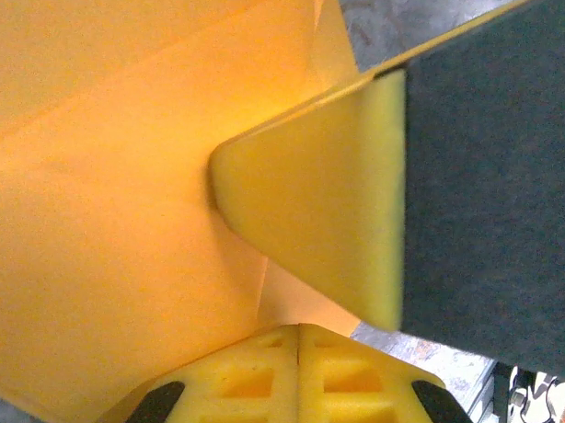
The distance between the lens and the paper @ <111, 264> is 63 mm.
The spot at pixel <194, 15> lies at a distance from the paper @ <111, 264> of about 46 mm.
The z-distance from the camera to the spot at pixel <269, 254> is 63 mm.
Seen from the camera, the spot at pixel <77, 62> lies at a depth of 54 mm.
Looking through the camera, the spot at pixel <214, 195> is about 74 mm away.
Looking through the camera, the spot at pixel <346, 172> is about 46 mm away.
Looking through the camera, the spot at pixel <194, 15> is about 64 mm away.
